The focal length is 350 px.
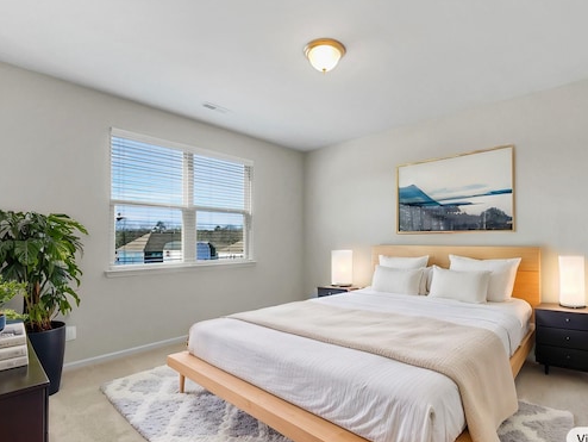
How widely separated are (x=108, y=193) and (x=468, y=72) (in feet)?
11.4

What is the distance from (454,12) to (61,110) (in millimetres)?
3268

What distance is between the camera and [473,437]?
4.76ft

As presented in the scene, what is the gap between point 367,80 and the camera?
3.09 m

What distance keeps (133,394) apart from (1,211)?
1687 millimetres

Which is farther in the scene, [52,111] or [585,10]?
[52,111]

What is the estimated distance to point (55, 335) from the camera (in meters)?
2.74

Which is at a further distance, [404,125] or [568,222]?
[404,125]

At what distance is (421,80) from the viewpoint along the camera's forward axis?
9.98 ft

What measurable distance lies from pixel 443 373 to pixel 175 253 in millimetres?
3232

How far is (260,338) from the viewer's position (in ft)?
7.31

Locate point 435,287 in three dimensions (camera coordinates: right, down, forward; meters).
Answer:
(1.39, 0.66, 3.28)

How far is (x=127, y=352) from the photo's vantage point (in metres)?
3.57

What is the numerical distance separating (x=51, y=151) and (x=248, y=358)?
2.56 m

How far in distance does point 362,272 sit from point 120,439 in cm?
323

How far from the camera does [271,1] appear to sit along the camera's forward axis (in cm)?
214

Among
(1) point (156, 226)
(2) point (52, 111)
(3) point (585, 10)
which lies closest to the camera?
(3) point (585, 10)

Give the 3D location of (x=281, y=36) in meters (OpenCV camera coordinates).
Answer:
(-0.07, -1.28, 2.48)

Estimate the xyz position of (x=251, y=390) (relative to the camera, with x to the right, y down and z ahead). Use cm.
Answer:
(-24, 101, 206)

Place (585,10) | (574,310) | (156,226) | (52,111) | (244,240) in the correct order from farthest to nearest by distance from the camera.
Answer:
(244,240), (156,226), (52,111), (574,310), (585,10)

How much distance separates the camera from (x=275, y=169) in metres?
5.07

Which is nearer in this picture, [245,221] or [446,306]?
[446,306]

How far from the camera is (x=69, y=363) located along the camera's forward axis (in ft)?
10.6
